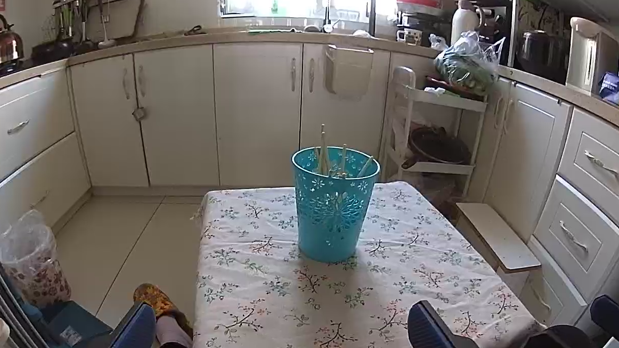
What's the teal perforated cup's width (cm)? Use a full sentence. -> Edge to edge, the teal perforated cup spans 11.7 centimetres.
How long is the teal perforated cup please (cm)? Use a full sentence. -> Judging from the image, the teal perforated cup is about 19.6 centimetres long.
I'm trying to tell which is farther from the camera, the small table or the teal perforated cup. Use a full sentence. -> Of the small table and the teal perforated cup, the more distant from the viewpoint is the teal perforated cup.
